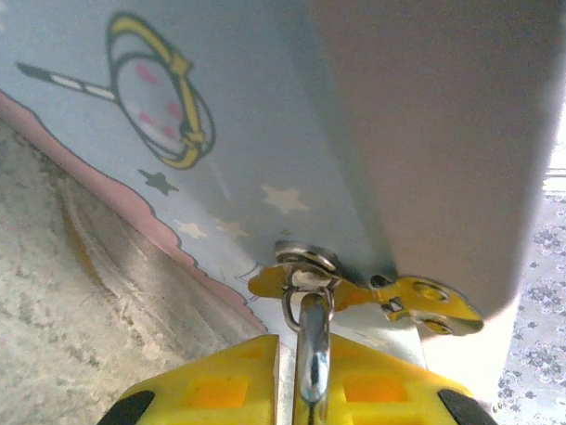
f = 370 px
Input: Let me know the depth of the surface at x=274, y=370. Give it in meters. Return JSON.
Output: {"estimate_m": 0.074}
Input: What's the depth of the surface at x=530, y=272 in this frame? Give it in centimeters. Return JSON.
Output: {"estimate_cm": 67.1}
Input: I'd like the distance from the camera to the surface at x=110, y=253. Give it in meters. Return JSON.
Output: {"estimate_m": 0.079}
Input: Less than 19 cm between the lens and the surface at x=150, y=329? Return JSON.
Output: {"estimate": true}
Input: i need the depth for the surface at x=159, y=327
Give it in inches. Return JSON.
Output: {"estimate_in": 3.6}
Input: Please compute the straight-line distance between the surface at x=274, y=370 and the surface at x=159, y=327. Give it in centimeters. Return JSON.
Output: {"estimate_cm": 3.4}
